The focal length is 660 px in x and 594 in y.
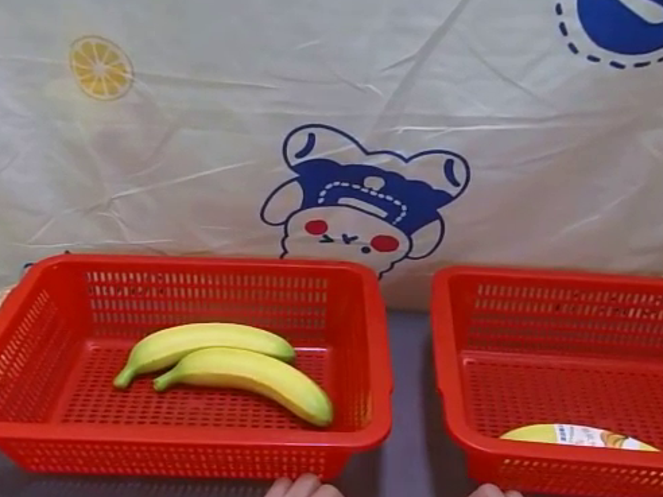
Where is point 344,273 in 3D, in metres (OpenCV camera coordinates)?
(0.012, 0.030, 0.681)

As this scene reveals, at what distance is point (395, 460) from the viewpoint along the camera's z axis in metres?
0.581

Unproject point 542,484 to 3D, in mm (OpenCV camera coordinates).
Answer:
(172, 213, 515)

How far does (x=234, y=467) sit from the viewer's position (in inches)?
18.56

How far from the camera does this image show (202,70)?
60.8 centimetres

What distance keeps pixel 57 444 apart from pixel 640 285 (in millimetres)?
605

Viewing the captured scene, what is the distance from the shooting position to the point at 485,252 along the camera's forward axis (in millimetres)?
705

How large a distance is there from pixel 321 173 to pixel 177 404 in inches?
11.36

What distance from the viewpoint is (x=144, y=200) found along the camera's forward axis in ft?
2.321

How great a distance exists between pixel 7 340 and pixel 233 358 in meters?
0.205

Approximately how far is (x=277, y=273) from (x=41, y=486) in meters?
0.320

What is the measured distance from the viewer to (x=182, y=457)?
0.468m

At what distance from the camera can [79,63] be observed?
2.063ft

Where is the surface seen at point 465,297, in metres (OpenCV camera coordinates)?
(0.132, 0.055, 0.655)

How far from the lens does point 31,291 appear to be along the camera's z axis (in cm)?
62.1

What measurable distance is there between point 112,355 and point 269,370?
18.6 cm

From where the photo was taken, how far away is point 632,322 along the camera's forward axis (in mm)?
774
